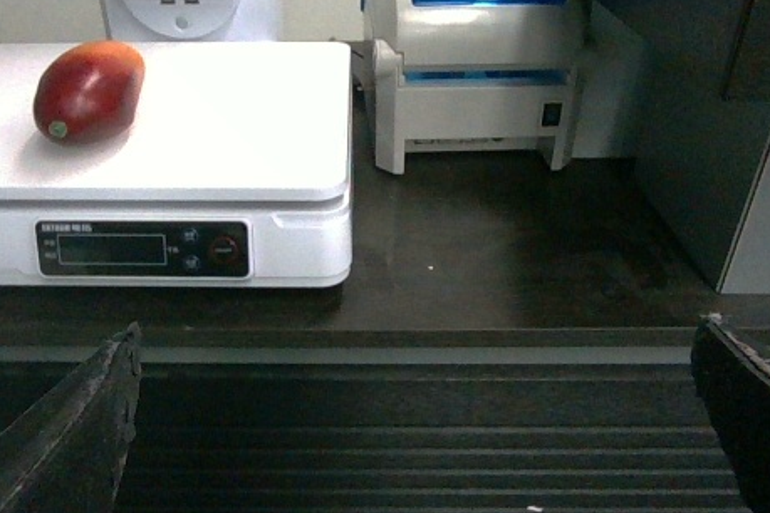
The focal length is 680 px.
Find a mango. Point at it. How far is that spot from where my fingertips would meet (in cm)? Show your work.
Where the fingertips would meet: pixel (406, 351), depth ≈ 10.1 cm
Mango: pixel (86, 89), depth ≈ 41.7 cm
Ahead = object depth − fingertip depth = 41.7 − 10.1 = 31.6 cm
Right of the fingertips ≈ -16.9 cm
Down from the fingertips ≈ -8.9 cm
Distance = √(ahead² + right² + down²) = √(31.6² + (-16.9)² + (-8.9)²) = 36.9 cm
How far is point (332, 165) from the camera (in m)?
0.42
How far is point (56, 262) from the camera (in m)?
0.41
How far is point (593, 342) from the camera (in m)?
0.43
